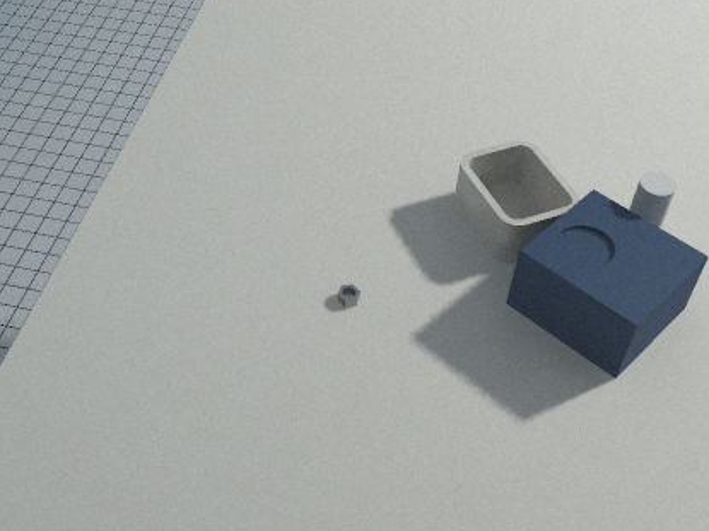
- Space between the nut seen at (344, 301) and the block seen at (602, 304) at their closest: 11.6 cm
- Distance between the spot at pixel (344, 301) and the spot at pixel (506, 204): 18.5 cm
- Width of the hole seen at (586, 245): 4.3 cm
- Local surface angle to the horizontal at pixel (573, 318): 90°
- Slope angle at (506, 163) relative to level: 90°
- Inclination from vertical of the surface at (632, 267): 90°
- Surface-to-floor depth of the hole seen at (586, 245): 0.3 cm
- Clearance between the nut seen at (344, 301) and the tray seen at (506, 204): 12.1 cm
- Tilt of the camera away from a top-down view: 42°
